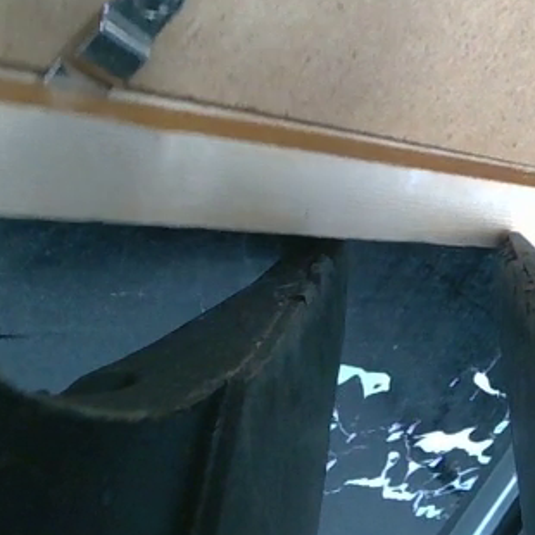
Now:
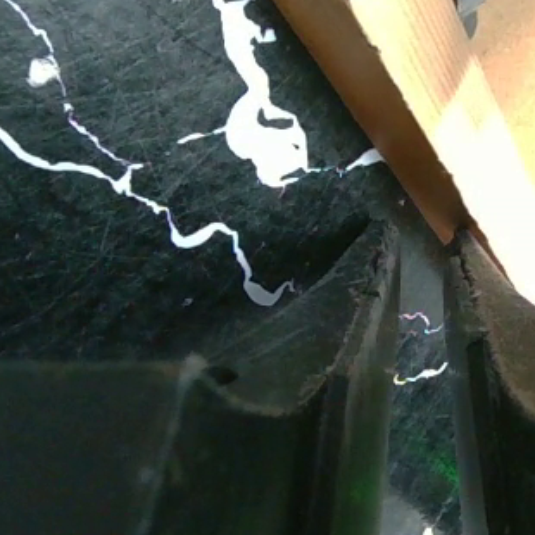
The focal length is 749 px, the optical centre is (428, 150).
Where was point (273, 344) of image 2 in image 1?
on the gripper
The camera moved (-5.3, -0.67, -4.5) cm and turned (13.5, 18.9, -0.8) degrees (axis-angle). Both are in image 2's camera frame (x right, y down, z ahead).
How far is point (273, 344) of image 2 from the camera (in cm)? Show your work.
In image 1: it moves with the camera, so can't triangulate
Depth ~ 8.6 cm
